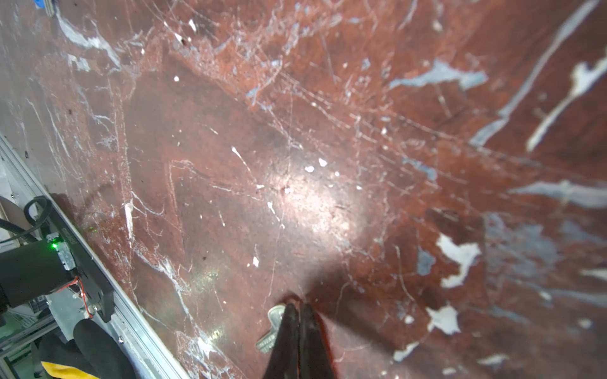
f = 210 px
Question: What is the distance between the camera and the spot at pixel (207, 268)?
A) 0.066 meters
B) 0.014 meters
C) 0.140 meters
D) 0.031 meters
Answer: C

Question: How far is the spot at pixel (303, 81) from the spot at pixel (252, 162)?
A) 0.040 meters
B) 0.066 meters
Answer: A

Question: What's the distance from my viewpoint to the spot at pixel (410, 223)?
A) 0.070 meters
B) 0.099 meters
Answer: A

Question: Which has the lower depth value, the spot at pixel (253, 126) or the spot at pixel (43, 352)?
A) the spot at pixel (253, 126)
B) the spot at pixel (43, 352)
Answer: A

